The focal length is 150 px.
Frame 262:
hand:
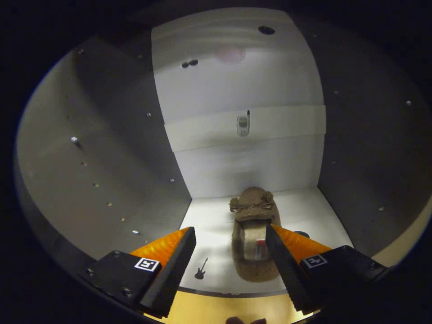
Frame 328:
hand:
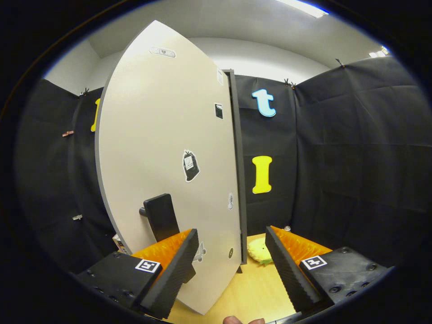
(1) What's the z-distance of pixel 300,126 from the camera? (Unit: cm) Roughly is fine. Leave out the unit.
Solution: 101
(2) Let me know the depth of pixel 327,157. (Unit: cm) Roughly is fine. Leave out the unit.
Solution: 78
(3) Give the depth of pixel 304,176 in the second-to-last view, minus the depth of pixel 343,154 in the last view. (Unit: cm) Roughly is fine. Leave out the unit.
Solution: -35
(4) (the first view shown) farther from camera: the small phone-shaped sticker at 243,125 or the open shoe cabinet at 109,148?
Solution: small phone-shaped sticker
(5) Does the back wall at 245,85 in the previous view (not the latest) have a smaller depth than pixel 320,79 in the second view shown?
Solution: Yes
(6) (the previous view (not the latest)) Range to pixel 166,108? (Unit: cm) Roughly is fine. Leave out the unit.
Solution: 27
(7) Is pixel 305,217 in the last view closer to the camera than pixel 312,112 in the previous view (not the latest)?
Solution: No
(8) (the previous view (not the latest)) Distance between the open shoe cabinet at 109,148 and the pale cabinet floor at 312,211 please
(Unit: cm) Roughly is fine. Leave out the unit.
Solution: 38
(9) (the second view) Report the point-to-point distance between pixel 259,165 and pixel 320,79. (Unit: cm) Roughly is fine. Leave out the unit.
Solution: 92
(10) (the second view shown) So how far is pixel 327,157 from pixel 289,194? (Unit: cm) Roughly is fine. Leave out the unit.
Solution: 45
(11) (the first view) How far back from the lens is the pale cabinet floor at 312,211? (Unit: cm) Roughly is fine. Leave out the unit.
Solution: 25
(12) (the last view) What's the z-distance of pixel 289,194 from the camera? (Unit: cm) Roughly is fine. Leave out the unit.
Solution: 103
